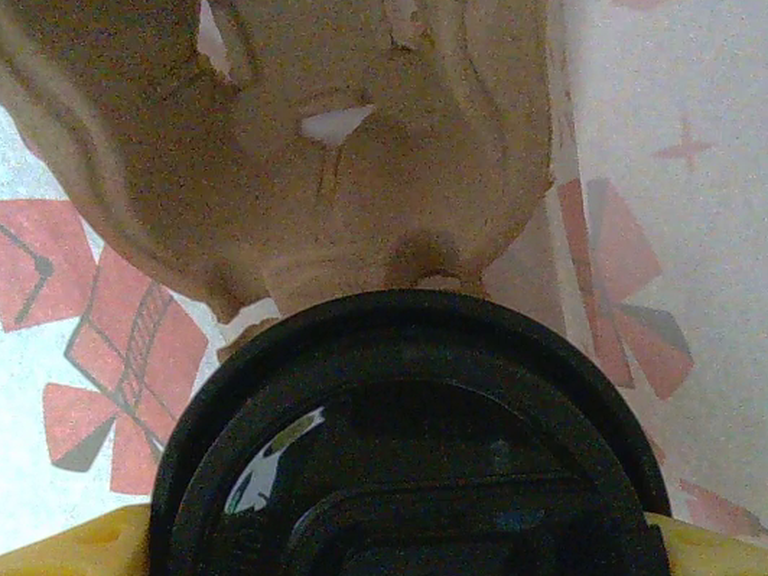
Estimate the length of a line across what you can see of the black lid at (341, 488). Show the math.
Physical size ~ 8.5 cm
Edges: (156, 489), (662, 487)
Size in the image = sqrt((662 - 156)**2 + (489 - 487)**2) = 506 px
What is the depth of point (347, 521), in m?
0.083
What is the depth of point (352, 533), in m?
0.084
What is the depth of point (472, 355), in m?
0.087
